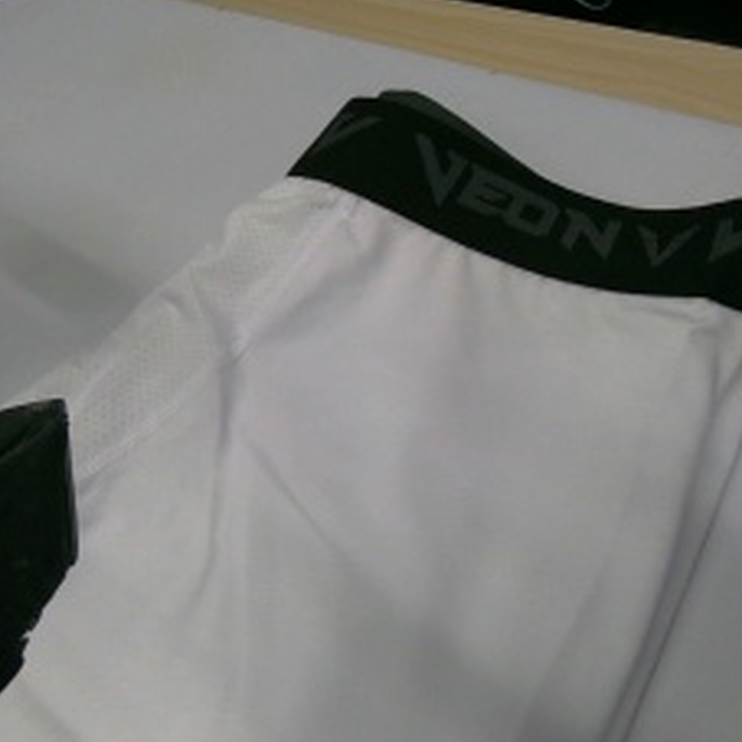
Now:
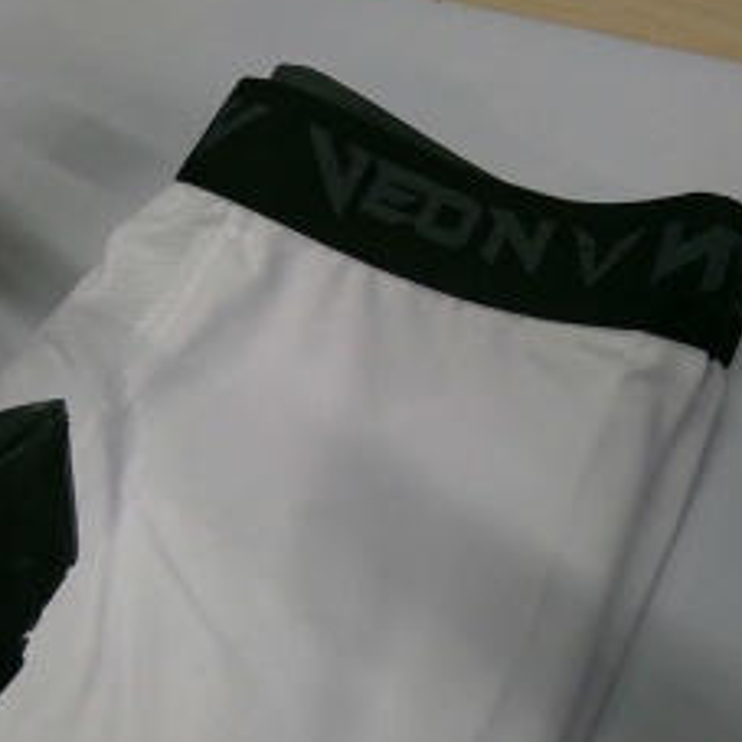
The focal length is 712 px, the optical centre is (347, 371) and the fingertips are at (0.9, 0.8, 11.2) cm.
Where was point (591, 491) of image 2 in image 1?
[662, 425]
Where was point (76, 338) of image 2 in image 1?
[196, 295]
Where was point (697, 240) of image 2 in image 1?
out of view
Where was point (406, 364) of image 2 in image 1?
[498, 323]
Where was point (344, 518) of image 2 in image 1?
[444, 447]
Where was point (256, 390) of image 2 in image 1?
[358, 346]
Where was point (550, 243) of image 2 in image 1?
[618, 236]
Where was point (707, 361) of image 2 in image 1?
out of view
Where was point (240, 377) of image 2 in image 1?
[348, 331]
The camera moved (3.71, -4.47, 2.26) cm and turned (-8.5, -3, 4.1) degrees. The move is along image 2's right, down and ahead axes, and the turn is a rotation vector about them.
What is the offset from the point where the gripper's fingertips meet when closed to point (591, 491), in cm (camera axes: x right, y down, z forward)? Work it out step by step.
Match in image 1: (662, 425)
Lens distortion: small
Without the rotation = (662, 425) rotated by (8.5, 3, -4.1) degrees = (708, 295)
Parallax in y = 295 − 491 = -196 px
Pixels from centre = 295 − 371 = -76 px
Depth = (focal length × move down − pixels from centre × move ahead) ÷ parallax = (712 × (-4.47) − (-76) × 2.26) ÷ (-196) = (-3182.64 − (-171.76)) ÷ (-196) = -3010.88 ÷ (-196) = 15.4 cm
Right of the camera = (x − centre x) × depth ÷ focal length = (591 − 347) × 15.4 ÷ 712 = 5.3 cm
Down from the camera = (y − centre y) × depth ÷ focal length = (491 − 371) × 15.4 ÷ 712 = 2.6 cm
From the fingertips = (right, down, depth) − fingertips = (5.3, 2.6, 15.4) − (0.9, 0.8, 11.2) = (4.4, 1.8, 4.2) cm
Would closing now pinch that exact spot? no
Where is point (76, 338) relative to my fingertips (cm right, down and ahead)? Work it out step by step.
Match in image 1: (196, 295)
Lens distortion: small
Without the rotation = (196, 295) rotated by (8.5, 3, -4.1) degrees = (222, 197)
Parallax in x = 222 − 76 = 146 px
Pixels from centre = 222 − 347 = -125 px
Depth = (focal length × move right − pixels from centre × move ahead) ÷ parallax = (712 × 3.71 − (-125) × 2.26) ÷ 146 = (2641.52 − (-282.5)) ÷ 146 = 2924.02 ÷ 146 = 20.0 cm
Right of the camera = (x − centre x) × depth ÷ focal length = (76 − 347) × 20.0 ÷ 712 = -7.6 cm
Down from the camera = (y − centre y) × depth ÷ focal length = (338 − 371) × 20.0 ÷ 712 = -0.9 cm
From the fingertips = (right, down, depth) − fingertips = (-7.6, -0.9, 20.0) − (0.9, 0.8, 11.2) = (-8.5, -1.7, 8.8) cm
Would closing now pinch that exact spot? no
